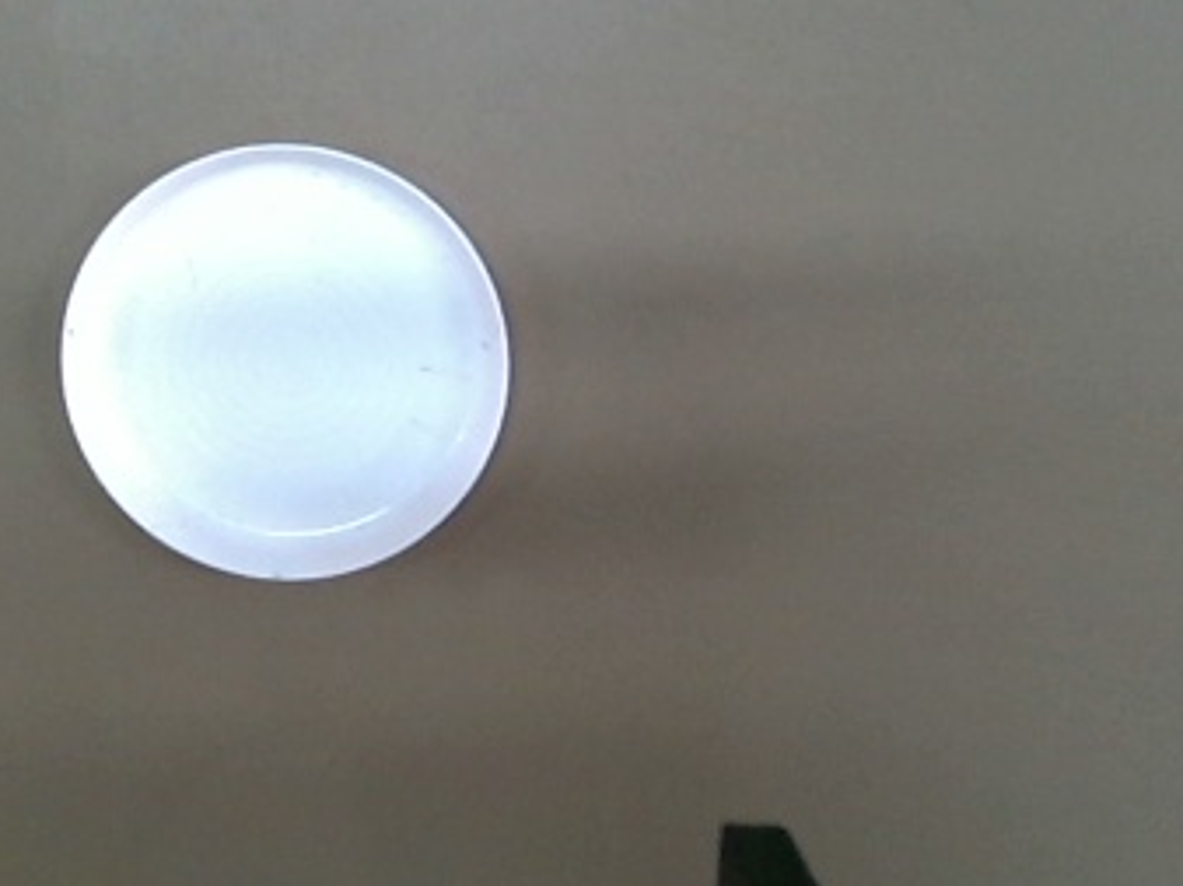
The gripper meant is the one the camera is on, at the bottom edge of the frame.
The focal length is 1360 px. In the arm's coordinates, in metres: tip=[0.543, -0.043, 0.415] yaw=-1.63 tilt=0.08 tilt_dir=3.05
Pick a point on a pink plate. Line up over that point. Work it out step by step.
Pink plate: pixel (285, 362)
Spot straight below the gripper: (392, 314)
Error right in the image ≈ -0.046 m
Error up in the image ≈ -0.021 m
Image right, in the arm's axes = (cos(yaw), sin(yaw)) = (cos(-1.63), sin(-1.63)) = (-0.059, -0.998)
Image up, in the arm's axes = (-sin(yaw), cos(yaw)) = (0.998, -0.059)
Move = error right * image right + error up * image up = -0.046 * (-0.059, -0.998) + (-0.021) * (0.998, -0.059) = (-0.018, 0.047) m
Goal = tip + move = (0.543, -0.043) + (-0.018, 0.047) = (0.525, 0.004) m
Distance to move = sqrt((-0.018)^2 + 0.047^2) = 0.050 m
Lined up already (within 0.02 m)? 0.050 >= 0.02, so no
